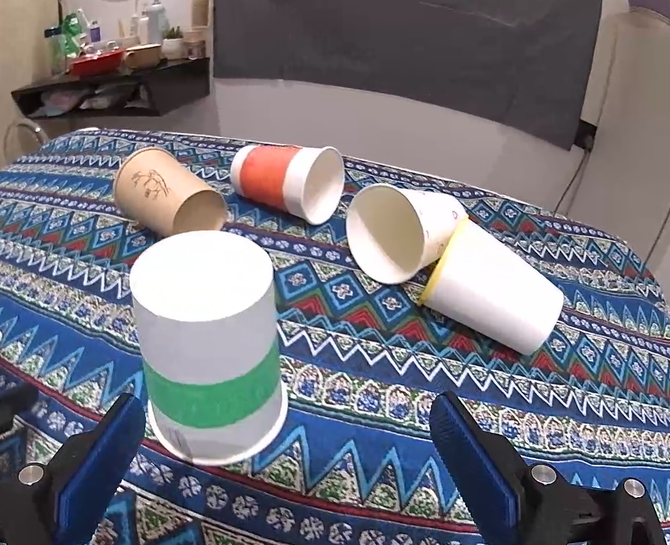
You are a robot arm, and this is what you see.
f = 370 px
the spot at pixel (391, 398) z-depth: 20 centimeters.
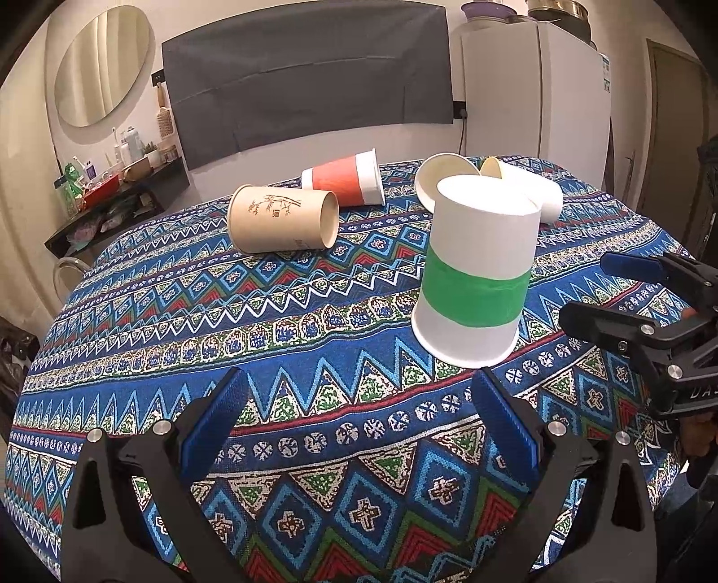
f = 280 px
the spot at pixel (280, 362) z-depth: 16 centimeters.
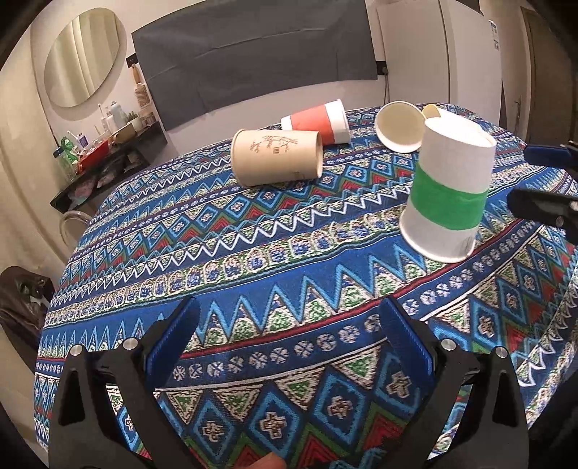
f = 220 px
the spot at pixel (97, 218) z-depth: 33 centimeters.
